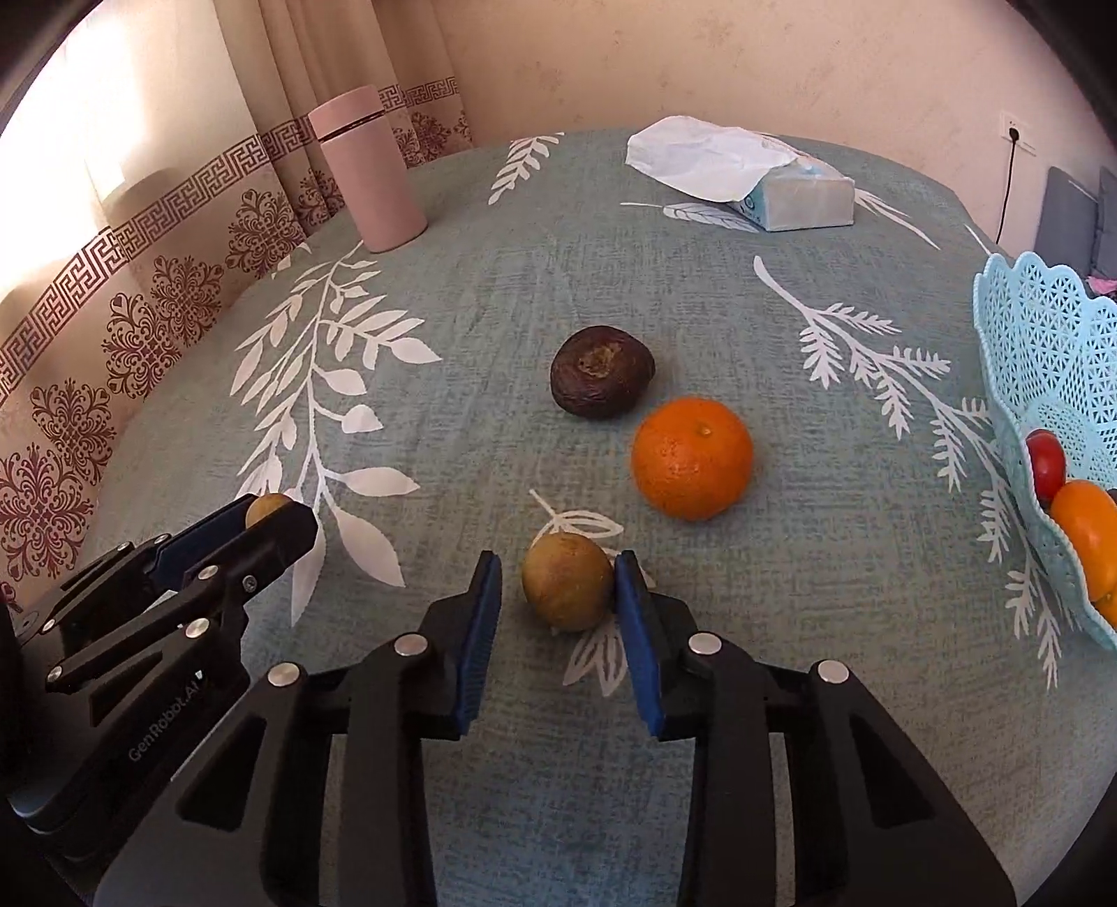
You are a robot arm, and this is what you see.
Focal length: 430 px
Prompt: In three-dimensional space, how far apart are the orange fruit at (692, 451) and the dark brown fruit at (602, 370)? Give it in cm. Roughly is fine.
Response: My estimate is 6 cm.

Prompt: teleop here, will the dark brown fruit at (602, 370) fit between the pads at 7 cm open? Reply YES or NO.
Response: YES

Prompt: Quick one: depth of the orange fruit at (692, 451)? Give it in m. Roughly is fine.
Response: Close to 0.12 m.

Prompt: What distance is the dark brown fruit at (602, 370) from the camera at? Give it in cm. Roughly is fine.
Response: I'd say 16 cm.

